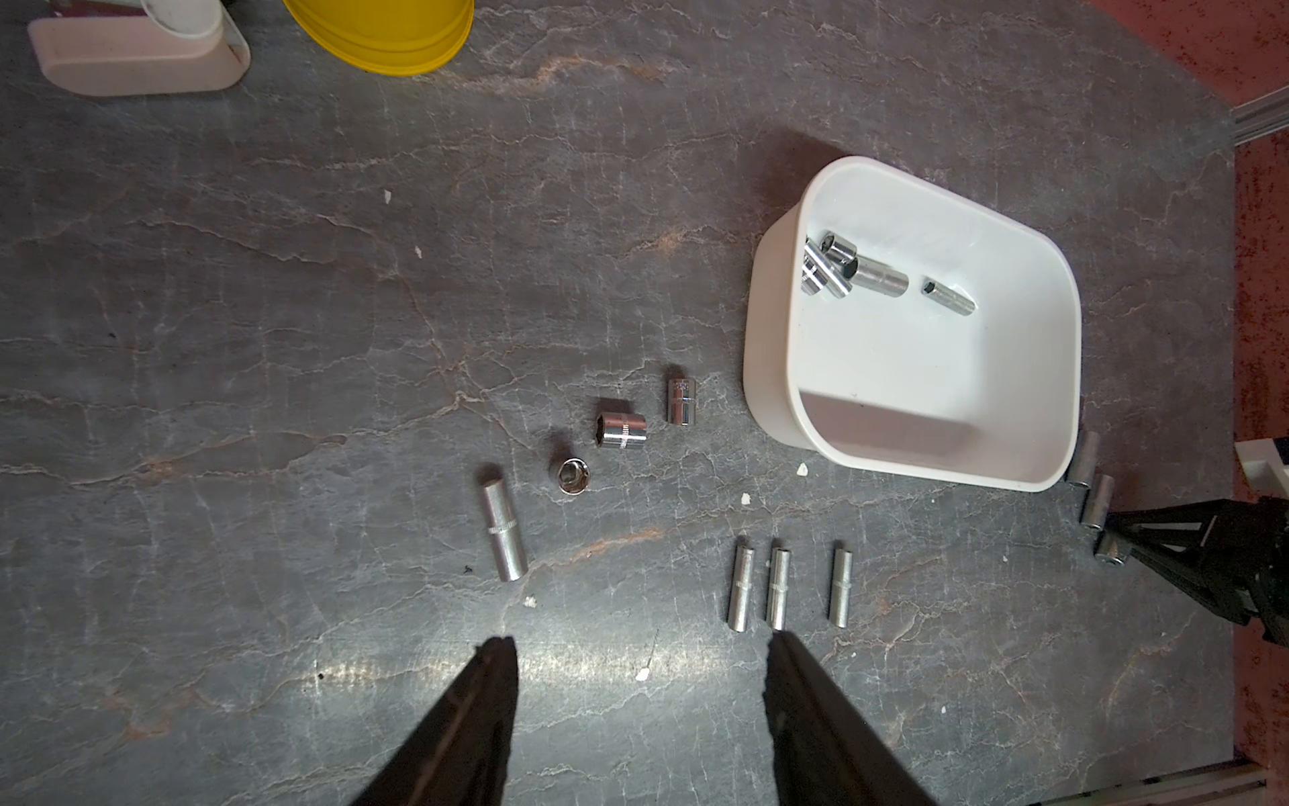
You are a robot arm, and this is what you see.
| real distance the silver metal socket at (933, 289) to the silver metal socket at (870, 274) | 7cm. |
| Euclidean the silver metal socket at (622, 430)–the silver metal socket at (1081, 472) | 43cm. |
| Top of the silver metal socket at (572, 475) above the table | 2cm. |
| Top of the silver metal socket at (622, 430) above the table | 2cm. |
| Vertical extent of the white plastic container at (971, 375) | 7cm. |
